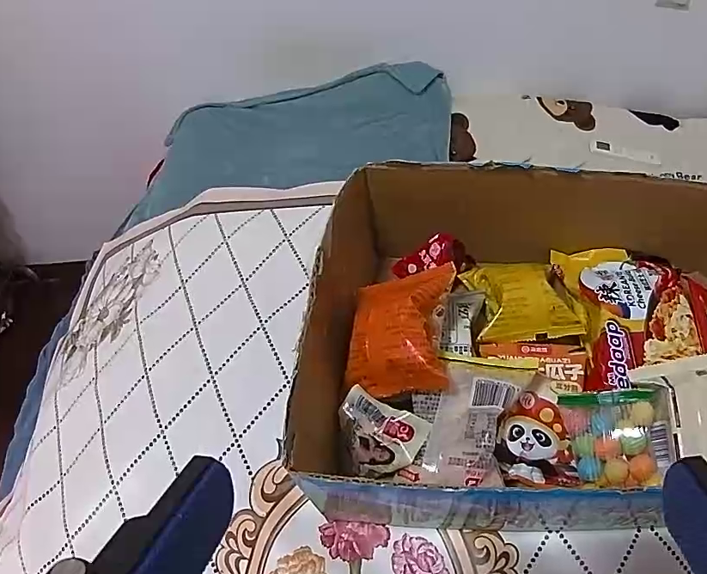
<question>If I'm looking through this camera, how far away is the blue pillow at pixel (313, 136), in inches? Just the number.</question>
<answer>44.9</answer>
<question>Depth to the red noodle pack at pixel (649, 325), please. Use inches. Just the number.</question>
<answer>13.5</answer>
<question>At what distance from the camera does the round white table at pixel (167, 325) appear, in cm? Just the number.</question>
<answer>46.1</answer>
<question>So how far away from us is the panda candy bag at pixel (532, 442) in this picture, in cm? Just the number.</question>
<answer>31.8</answer>
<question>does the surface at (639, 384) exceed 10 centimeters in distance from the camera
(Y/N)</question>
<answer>Y</answer>
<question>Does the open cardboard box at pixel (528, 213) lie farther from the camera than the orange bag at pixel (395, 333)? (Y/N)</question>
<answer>Y</answer>
